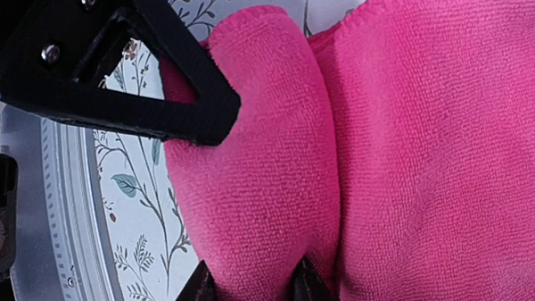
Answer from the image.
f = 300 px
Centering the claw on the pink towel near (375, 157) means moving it 3.8 centimeters to the right and 3.6 centimeters up.
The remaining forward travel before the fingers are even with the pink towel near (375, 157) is 1.4 centimeters.
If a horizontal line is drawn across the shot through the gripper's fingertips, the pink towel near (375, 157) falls above it.
